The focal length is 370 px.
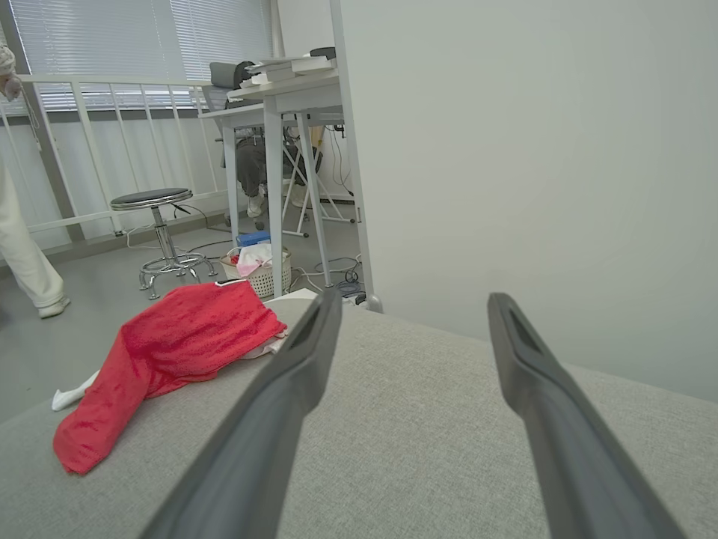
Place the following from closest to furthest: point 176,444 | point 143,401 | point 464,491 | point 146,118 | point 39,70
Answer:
point 464,491 < point 176,444 < point 143,401 < point 39,70 < point 146,118

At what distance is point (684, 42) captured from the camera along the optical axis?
36.3 cm

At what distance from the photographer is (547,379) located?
0.242 feet

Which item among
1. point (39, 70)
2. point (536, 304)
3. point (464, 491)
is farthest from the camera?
point (39, 70)

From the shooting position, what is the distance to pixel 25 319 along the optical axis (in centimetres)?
175.9

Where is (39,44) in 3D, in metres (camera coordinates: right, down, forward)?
(-1.910, -1.346, 2.292)

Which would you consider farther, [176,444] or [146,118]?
[146,118]

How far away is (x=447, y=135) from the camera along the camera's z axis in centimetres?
61.0

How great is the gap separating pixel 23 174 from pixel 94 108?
0.59 m

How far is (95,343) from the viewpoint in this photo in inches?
55.86

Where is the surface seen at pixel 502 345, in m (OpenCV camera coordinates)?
(0.036, 0.019, 0.089)

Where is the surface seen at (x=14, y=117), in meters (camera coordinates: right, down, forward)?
(-2.055, -0.907, 2.321)

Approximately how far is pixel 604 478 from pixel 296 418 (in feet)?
0.19

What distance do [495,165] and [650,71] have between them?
23.0 centimetres

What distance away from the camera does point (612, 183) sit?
462 mm

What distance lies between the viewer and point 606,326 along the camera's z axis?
53.0 cm

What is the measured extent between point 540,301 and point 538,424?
1.939ft

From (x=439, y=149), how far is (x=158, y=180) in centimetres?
286.6

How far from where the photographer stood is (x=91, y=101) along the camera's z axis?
8.341ft

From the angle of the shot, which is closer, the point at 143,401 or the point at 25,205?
the point at 143,401

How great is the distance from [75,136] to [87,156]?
0.13 m

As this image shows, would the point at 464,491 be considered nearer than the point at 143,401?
Yes

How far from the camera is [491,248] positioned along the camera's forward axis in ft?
2.05
